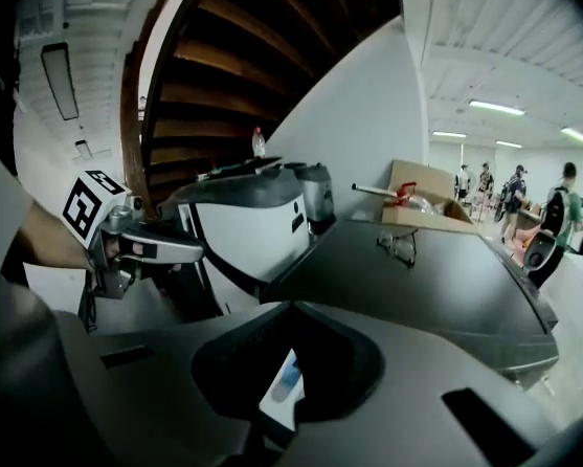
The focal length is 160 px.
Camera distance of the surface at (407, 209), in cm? About 71.7 cm
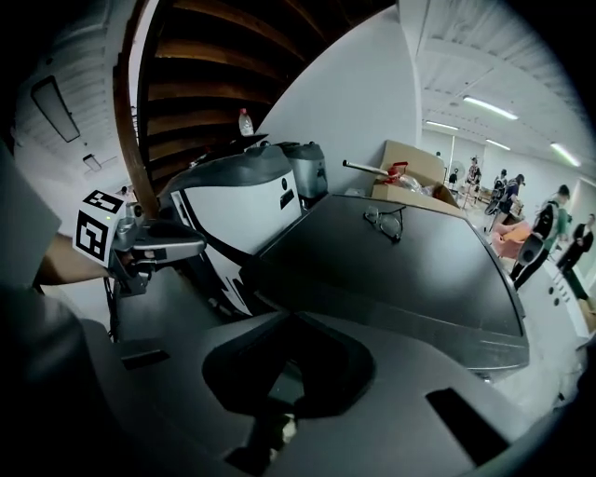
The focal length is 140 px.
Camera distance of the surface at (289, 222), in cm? About 64.6 cm
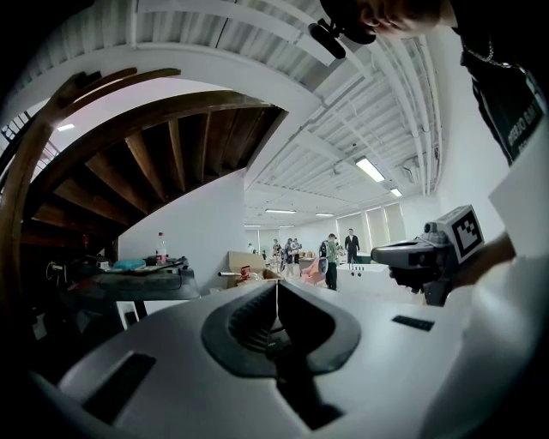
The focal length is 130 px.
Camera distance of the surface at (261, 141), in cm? About 156.8 cm
